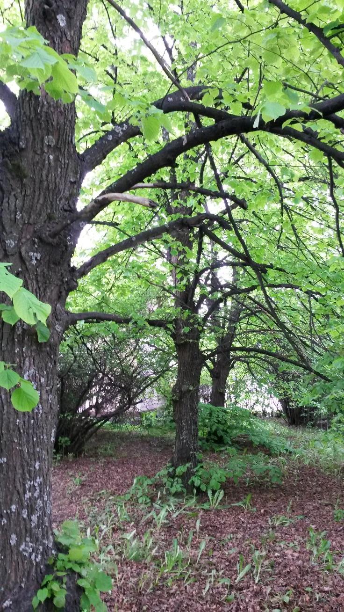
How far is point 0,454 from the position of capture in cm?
218

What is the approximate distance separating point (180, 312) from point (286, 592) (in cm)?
362

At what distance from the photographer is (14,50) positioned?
1.42 metres

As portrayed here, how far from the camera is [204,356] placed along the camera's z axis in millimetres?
6309

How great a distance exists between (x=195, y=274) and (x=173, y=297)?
141 centimetres

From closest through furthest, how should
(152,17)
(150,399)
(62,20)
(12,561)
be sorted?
(12,561) < (62,20) < (152,17) < (150,399)

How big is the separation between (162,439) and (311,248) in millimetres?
5229

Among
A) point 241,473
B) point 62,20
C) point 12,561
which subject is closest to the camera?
point 12,561

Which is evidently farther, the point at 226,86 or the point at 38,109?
the point at 226,86

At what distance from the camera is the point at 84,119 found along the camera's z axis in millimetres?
4305

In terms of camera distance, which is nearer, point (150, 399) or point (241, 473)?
point (241, 473)

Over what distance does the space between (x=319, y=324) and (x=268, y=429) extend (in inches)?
255

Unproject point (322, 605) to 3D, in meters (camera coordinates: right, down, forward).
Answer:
(1.22, 2.42, 3.16)

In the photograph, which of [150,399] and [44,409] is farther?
[150,399]

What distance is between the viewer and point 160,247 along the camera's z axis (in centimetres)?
682

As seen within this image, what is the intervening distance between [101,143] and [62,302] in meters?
1.23

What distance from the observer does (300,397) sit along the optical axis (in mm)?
9922

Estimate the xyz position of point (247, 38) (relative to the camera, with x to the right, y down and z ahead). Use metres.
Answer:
(0.56, -1.97, 2.87)

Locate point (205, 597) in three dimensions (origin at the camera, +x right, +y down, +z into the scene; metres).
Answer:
(0.29, 2.50, 3.35)

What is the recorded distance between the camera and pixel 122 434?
352 inches

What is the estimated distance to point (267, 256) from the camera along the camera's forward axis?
5.77 metres

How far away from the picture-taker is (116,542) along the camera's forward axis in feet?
14.1

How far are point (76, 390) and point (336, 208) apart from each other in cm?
636
